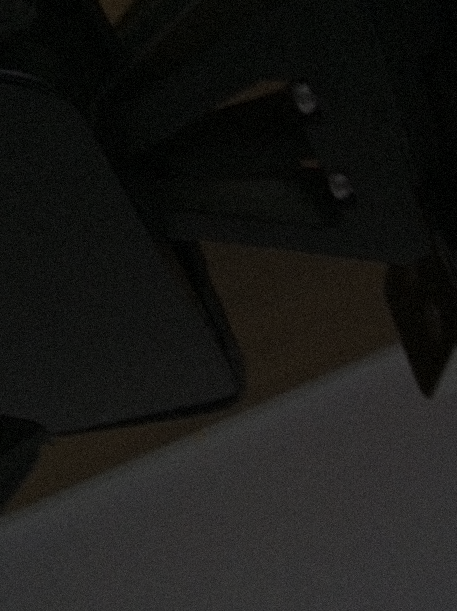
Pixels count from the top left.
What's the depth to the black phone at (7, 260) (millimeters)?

Approx. 134 mm

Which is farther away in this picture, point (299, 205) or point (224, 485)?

Point (224, 485)

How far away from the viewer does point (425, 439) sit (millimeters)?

Approx. 564 mm

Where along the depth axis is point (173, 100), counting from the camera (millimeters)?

Approx. 110 mm

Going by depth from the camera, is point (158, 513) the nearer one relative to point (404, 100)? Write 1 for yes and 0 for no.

0

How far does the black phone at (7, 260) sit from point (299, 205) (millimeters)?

Approx. 57 mm

